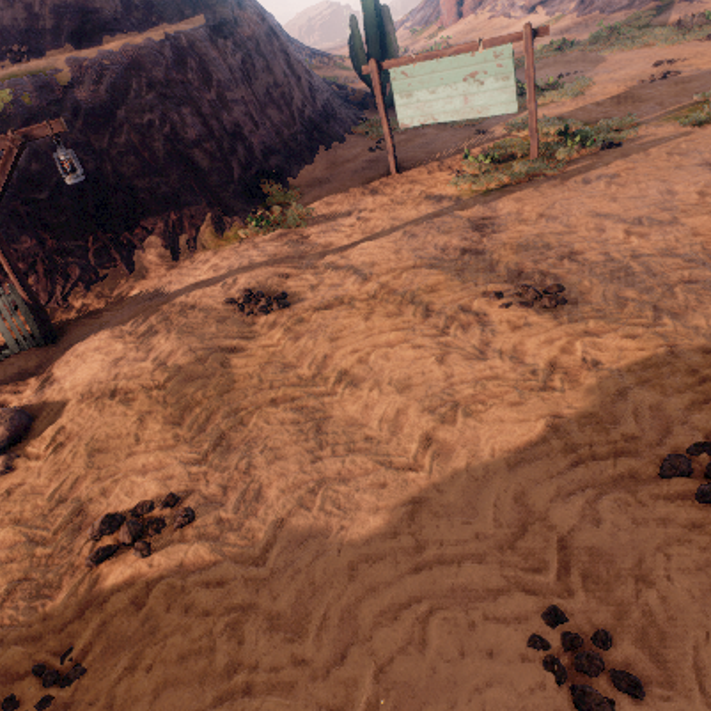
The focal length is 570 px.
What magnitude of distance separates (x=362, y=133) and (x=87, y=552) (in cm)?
1411

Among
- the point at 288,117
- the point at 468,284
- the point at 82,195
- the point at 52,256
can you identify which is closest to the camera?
the point at 468,284

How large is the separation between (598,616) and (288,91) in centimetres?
1517

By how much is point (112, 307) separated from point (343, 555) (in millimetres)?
6263

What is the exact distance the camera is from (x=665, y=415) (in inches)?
177

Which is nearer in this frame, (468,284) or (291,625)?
(291,625)

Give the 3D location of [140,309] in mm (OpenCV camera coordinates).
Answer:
(-3194, -691, 8161)

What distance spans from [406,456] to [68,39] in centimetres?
1338

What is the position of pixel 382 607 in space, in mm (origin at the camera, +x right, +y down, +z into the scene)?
(150, 1551, 3573)

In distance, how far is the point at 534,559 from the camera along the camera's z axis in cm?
365

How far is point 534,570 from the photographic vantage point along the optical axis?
3.60 metres

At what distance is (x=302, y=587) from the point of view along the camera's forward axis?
3811 mm

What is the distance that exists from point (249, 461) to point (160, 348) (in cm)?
266

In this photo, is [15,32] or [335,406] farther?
[15,32]

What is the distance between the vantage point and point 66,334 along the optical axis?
805 centimetres

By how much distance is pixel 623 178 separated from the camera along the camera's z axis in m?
8.97

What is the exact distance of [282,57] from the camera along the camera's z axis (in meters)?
15.6

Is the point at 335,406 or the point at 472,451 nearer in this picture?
the point at 472,451

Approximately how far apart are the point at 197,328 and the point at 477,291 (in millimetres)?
3533

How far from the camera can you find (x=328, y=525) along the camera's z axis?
13.9ft

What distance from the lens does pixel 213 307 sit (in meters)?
7.70

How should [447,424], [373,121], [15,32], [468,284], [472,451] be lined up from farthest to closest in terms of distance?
[373,121], [15,32], [468,284], [447,424], [472,451]

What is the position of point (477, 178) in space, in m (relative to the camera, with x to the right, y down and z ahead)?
(2.15, -3.19, 10.26)
